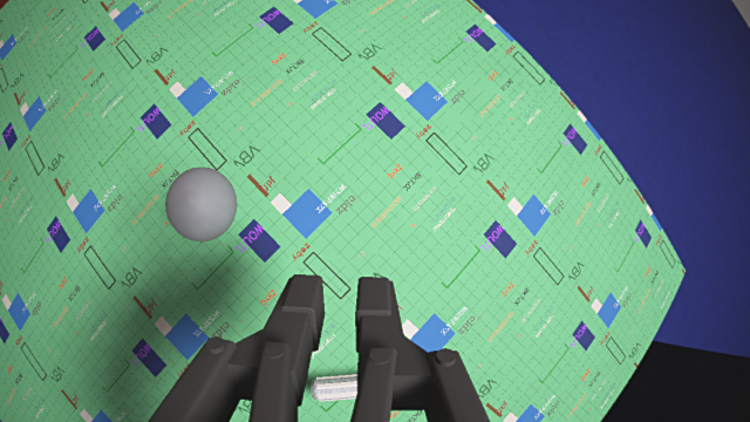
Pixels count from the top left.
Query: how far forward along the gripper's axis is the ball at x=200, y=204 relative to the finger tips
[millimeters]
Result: 115 millimeters
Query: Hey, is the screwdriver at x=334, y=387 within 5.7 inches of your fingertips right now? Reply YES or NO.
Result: NO
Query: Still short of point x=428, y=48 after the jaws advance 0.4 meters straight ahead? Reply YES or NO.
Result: NO
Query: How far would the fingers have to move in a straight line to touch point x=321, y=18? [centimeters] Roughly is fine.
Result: 30 centimeters
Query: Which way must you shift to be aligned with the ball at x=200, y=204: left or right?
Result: Left
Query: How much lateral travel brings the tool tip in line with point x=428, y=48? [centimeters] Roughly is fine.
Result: Right: 6 centimeters
